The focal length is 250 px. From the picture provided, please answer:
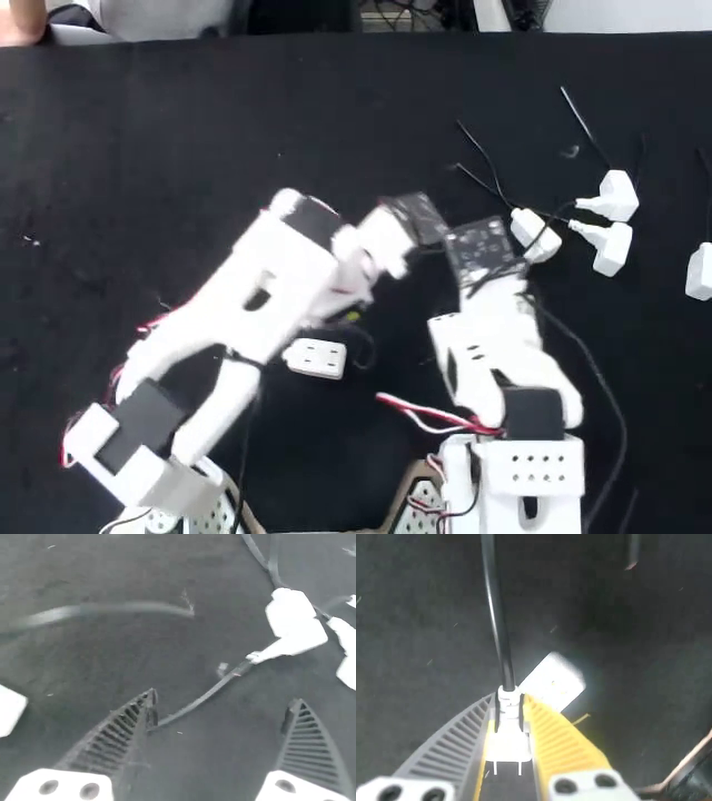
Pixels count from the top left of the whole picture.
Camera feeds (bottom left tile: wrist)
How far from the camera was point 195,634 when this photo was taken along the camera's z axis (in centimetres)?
21.7

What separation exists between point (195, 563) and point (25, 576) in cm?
14.4

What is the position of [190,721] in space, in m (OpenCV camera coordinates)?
(0.013, 0.046, 0.202)

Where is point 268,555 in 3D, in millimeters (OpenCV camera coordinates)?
(89, -104, 243)

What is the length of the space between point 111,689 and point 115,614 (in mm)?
62

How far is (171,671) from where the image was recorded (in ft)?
0.681

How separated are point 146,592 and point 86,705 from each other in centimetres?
10.6

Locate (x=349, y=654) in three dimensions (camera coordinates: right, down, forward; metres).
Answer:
(0.161, -0.009, 0.233)

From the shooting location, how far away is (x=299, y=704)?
0.110 meters

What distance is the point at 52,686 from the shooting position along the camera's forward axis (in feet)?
0.630

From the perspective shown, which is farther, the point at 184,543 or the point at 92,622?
the point at 184,543

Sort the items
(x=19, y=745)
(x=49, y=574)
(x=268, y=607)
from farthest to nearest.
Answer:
(x=268, y=607)
(x=49, y=574)
(x=19, y=745)

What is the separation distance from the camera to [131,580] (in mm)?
219

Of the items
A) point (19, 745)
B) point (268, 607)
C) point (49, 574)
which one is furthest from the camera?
point (268, 607)

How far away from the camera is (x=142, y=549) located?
0.741ft

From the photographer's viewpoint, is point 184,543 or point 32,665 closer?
point 32,665

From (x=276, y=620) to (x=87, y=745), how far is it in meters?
0.198

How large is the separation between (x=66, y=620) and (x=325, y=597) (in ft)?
0.776

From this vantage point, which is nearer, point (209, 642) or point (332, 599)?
point (209, 642)

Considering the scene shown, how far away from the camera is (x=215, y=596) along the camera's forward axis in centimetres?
22.7

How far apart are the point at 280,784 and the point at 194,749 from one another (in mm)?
129

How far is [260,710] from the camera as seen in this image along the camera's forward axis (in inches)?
8.40

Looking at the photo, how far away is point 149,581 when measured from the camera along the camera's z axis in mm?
221
